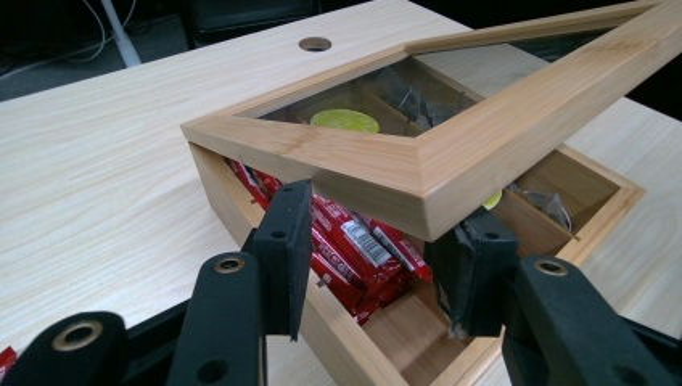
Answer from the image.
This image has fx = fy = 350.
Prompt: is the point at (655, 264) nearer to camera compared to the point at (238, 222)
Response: no

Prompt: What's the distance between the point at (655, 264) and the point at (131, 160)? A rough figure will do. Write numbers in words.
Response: nineteen inches

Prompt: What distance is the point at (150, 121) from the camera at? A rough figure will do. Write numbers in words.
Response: fifteen inches

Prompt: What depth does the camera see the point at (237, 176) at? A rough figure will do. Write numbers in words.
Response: ten inches

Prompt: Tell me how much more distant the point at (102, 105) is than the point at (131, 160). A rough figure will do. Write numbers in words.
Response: two inches

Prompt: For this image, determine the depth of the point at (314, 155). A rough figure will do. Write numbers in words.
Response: five inches

